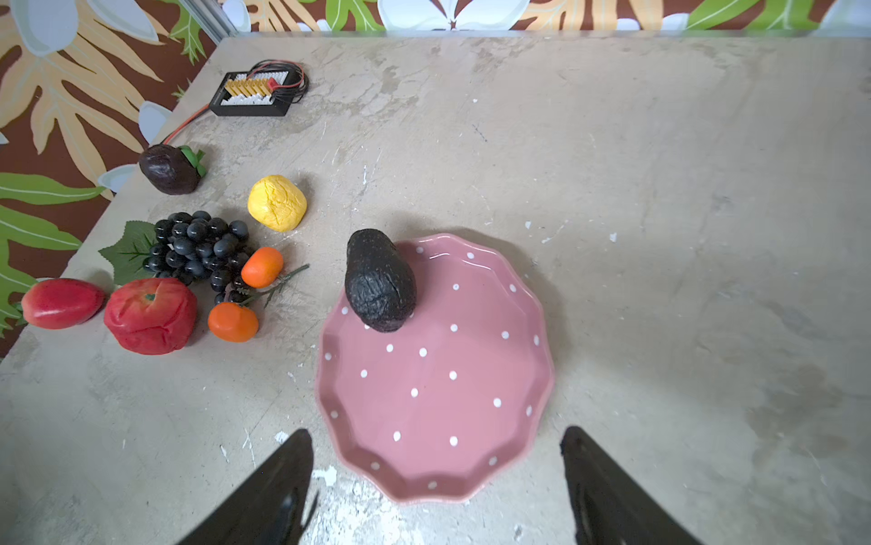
the red apple at pixel column 149, row 319 forward offset from the gripper tips along the gripper's axis	18.2 cm
the red apple at pixel column 149, row 319 lateral offset from jaws	26.9 cm to the left
sideways move to the dark bumpy plastic avocado at pixel column 379, row 277	4.0 cm to the left
axial distance tip to the pink polka-dot fruit bowl at pixel column 433, row 394	11.8 cm
